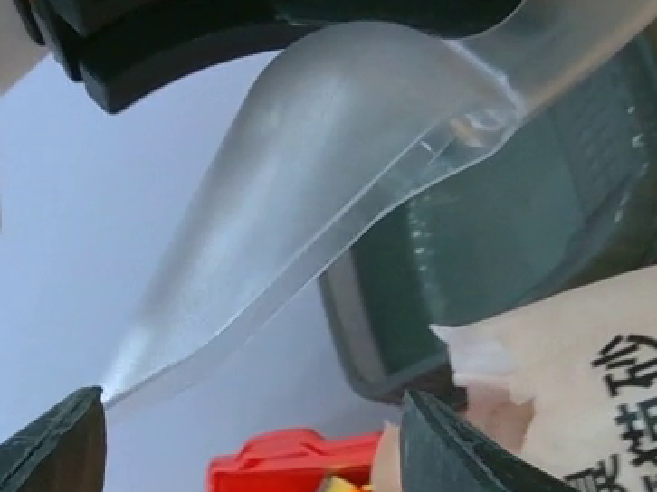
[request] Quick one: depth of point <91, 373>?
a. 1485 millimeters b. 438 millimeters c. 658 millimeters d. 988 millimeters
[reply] c
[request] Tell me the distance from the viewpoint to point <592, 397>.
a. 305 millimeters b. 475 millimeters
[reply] a
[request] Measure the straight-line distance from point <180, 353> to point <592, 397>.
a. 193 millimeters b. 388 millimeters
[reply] a
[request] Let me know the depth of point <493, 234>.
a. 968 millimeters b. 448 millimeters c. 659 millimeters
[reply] c
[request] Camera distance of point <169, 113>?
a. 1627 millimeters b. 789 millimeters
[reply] b
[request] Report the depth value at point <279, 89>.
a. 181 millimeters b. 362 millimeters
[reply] a
